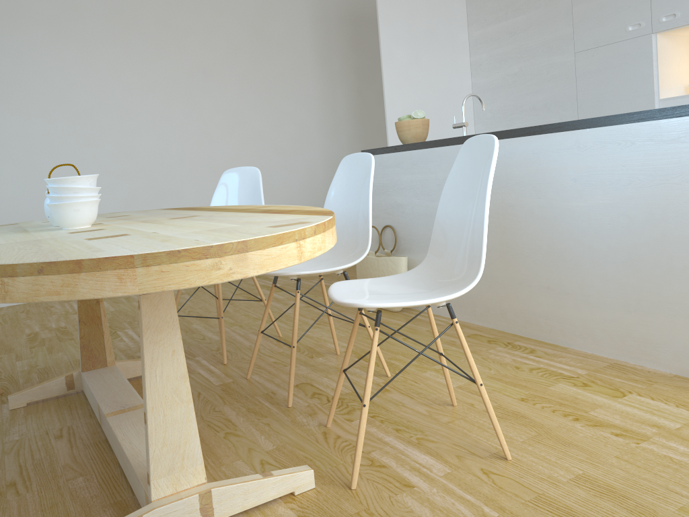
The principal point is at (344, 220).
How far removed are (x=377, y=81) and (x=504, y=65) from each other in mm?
1777

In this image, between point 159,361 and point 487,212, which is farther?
point 487,212

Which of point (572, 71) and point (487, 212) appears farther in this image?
point (572, 71)

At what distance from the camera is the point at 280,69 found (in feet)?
19.3

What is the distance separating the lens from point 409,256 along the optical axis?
344cm

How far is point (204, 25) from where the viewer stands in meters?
5.47

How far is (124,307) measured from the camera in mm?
4239

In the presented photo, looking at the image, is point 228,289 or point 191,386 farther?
point 228,289

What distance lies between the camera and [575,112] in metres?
4.46

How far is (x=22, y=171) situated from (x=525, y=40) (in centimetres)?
416

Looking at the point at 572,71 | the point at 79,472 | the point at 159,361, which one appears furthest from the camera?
the point at 572,71

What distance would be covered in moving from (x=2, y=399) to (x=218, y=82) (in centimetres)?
368

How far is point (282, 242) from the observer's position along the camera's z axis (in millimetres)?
1093

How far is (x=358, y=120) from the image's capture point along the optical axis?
635 cm

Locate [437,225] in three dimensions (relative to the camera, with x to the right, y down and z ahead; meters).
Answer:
(0.30, 0.02, 1.96)

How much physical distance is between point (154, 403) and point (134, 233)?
40 centimetres

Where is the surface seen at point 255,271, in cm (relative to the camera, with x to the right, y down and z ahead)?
(-16, 9, 104)

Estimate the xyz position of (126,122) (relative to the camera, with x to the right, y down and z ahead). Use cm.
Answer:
(-188, -85, 515)

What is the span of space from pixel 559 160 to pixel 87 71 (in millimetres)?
4068

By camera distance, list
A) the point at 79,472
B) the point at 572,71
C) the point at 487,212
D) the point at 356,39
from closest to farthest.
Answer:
the point at 487,212 → the point at 79,472 → the point at 572,71 → the point at 356,39

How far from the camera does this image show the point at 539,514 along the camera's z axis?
1378mm

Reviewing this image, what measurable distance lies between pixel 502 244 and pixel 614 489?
1450mm

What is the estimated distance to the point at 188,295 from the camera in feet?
14.7
